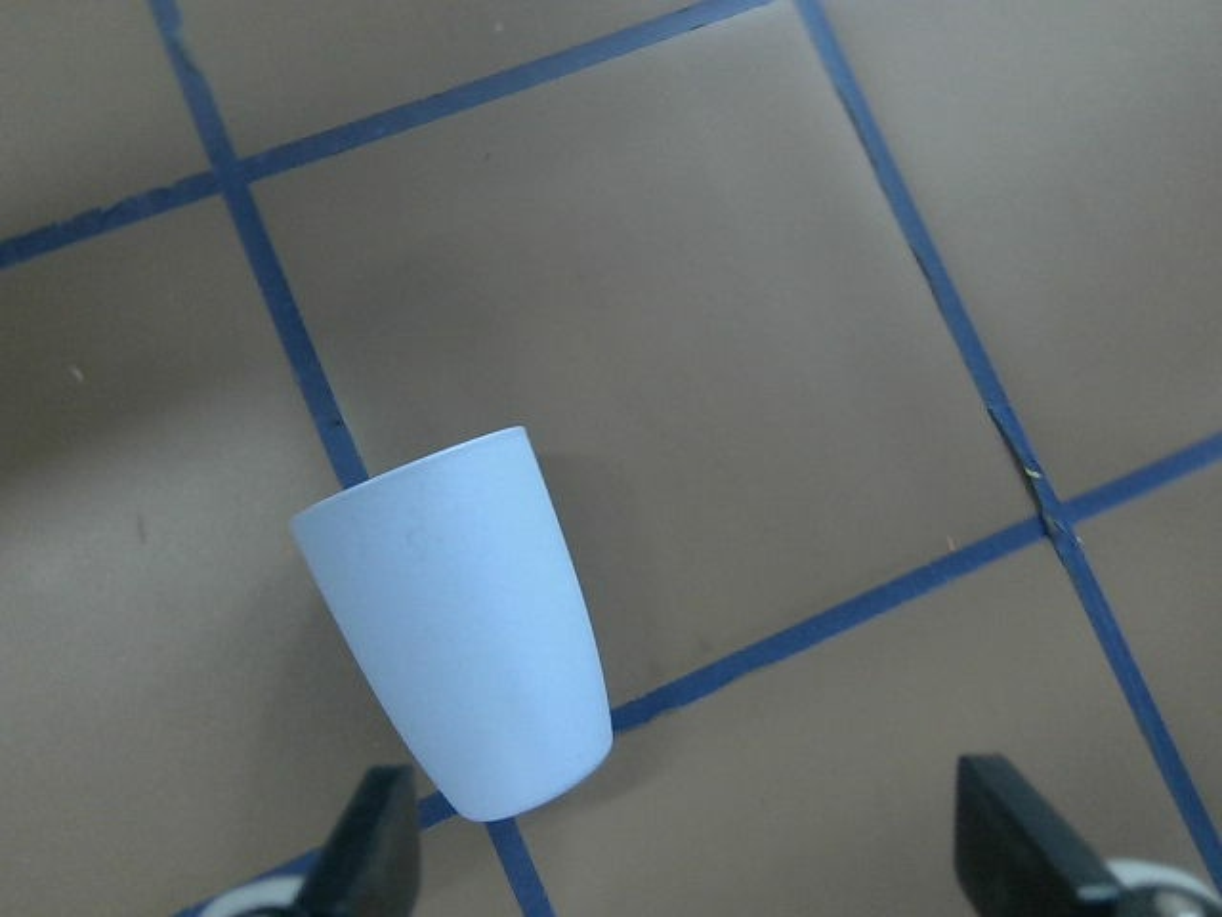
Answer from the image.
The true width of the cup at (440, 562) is 6.7 centimetres.
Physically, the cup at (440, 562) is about 10.6 centimetres in length.
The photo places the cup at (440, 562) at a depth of 24.6 centimetres.
